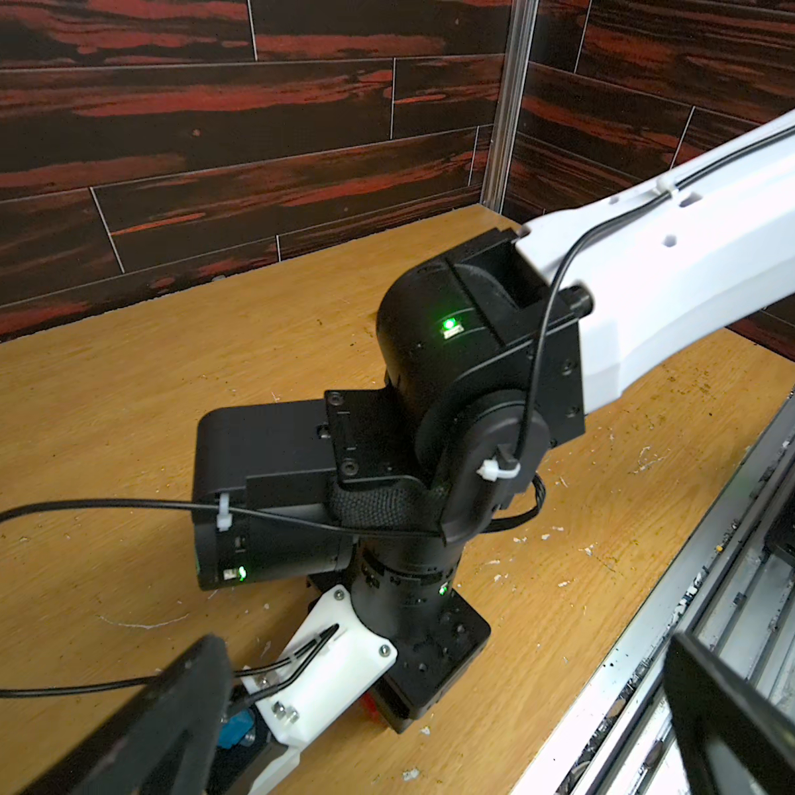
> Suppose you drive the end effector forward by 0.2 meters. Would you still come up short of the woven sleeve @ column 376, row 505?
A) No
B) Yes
A
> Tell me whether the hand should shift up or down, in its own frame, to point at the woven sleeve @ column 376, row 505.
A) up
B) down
B
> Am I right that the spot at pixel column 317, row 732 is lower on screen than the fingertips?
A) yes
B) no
A
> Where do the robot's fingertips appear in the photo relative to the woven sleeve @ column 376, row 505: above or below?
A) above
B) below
B
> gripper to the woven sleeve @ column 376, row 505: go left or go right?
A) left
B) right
A
